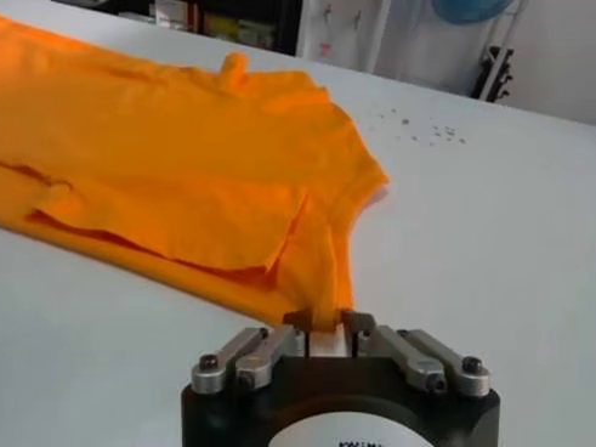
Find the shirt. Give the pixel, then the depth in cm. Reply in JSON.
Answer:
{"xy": [158, 158], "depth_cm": 33.5}

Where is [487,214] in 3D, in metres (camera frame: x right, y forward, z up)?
(0.167, 0.345, 0.008)

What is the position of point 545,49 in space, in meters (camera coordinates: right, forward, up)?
(1.047, 1.643, 0.735)

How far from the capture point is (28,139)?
327 mm

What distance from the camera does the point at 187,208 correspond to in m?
0.288

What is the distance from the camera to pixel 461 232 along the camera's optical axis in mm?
318

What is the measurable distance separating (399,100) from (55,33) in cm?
46.6

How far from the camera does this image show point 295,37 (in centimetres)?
152.6

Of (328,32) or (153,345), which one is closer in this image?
(153,345)

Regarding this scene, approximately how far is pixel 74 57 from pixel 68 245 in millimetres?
330

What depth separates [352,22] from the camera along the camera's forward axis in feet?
4.573

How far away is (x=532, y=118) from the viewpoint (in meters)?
0.564

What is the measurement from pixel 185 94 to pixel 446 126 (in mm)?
310

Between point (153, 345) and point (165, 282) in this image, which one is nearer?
point (153, 345)

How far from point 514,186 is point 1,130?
0.466m

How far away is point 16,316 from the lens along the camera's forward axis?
0.203 m

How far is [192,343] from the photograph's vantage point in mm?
207
